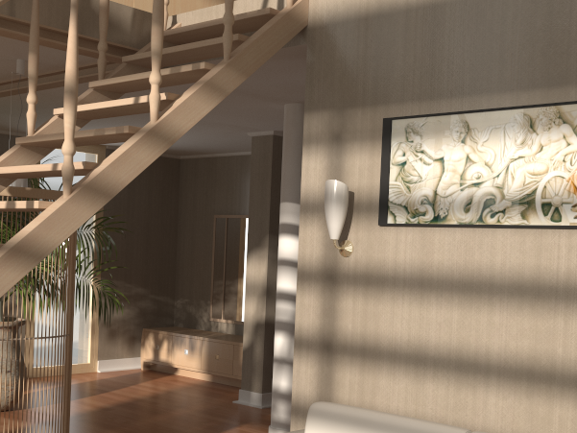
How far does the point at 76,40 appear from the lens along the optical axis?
3242 mm

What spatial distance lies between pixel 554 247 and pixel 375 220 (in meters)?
0.85

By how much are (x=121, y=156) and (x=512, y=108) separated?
62.5 inches

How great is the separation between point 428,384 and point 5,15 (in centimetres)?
268

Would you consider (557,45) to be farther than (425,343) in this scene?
No

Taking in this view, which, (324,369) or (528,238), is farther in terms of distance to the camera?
(324,369)

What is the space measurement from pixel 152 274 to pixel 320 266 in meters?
5.56

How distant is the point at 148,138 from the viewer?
3.50m

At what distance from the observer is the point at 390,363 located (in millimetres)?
3859

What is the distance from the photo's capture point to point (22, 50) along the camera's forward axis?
4.94 m

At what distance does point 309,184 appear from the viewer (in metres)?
4.22

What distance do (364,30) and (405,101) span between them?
427mm

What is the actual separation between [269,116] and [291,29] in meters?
2.44

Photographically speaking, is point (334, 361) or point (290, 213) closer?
point (334, 361)

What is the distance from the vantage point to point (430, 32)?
12.6ft

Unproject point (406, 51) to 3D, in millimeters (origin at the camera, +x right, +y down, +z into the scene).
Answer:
(525, -736, 3913)

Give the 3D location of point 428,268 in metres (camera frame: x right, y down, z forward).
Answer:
(0.61, 0.23, 3.77)

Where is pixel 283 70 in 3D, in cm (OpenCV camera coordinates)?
(-3, -83, 493)

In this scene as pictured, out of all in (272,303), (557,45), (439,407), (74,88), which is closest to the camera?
(74,88)

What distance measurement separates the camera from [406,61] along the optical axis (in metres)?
3.91

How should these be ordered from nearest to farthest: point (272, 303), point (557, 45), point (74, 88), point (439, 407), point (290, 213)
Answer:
1. point (74, 88)
2. point (557, 45)
3. point (439, 407)
4. point (290, 213)
5. point (272, 303)

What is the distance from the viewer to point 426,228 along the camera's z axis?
3.79 meters

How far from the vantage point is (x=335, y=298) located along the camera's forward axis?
4.08 metres
